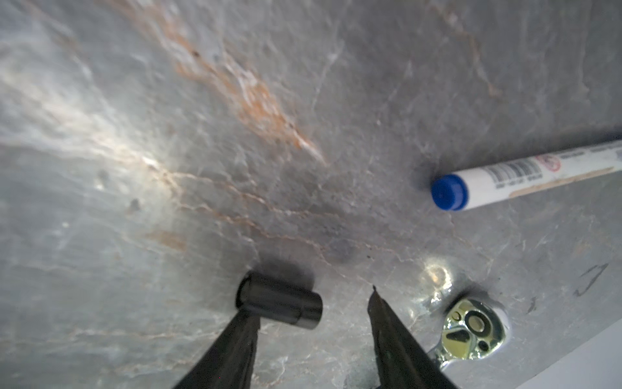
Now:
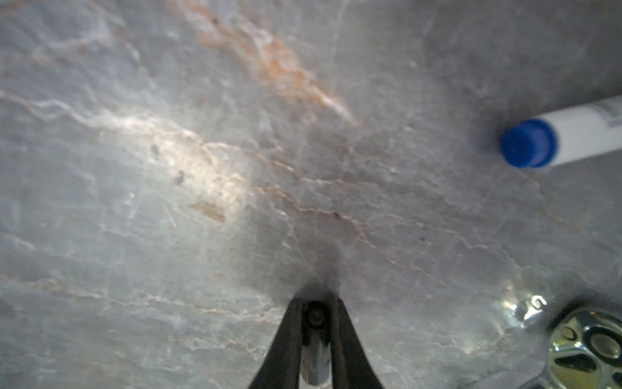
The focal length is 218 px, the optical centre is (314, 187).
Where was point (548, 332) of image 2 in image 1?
[444, 315]
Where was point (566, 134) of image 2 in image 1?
[472, 189]
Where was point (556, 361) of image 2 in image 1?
[447, 336]
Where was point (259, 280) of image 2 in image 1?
[218, 301]
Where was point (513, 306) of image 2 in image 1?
[425, 300]
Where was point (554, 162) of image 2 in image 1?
[465, 208]
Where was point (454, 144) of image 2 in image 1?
[400, 186]
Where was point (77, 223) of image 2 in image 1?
out of view
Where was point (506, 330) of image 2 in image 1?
[418, 317]
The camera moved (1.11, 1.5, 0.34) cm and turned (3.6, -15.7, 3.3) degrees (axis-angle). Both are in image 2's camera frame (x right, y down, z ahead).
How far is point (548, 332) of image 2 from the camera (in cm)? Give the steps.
Same point in image 1: (444, 315)
Lens distortion: small, but non-square pixels can throw off triangulation
Depth by eye: about 11.0 cm
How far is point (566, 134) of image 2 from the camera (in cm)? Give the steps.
Same point in image 1: (472, 189)
Lens distortion: small
With the camera's turn undone = (472, 189) rotated by (-3.6, 15.7, -3.3) degrees = (590, 192)
Shift in y = 192 - 134 = 58 px
Pixels from centre = 192 - 187 = 5 px
Depth = (focal length * move down - pixels from centre * move ahead) / shift = (218 * 1.5 - 5 * 0.34) / 58 = (327 - 1.7) / 58 = 325.3 / 58 = 5.6 cm
